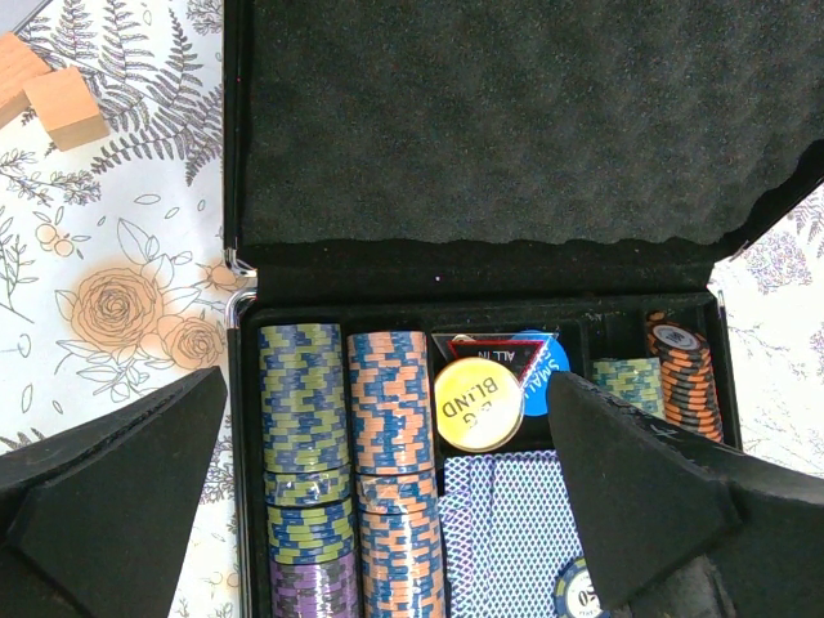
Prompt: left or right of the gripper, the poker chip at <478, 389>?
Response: Right

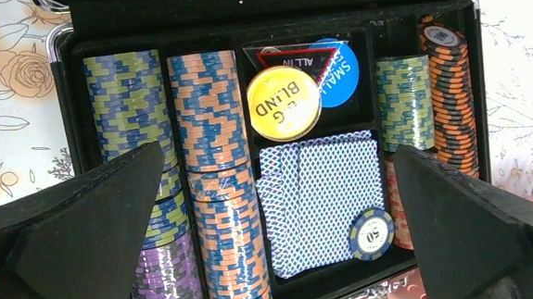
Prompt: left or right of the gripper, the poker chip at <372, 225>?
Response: Right

